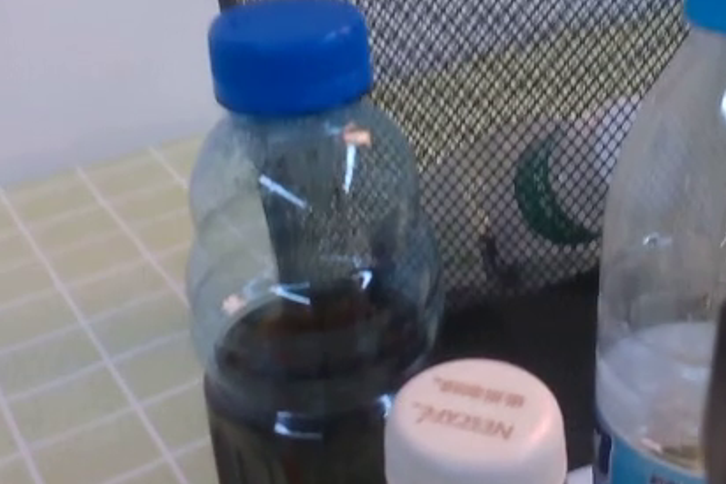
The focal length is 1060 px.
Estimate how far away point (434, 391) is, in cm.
19.4
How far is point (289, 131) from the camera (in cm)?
25.9
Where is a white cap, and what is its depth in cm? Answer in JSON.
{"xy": [473, 454], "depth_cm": 18.0}
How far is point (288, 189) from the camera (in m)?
0.27
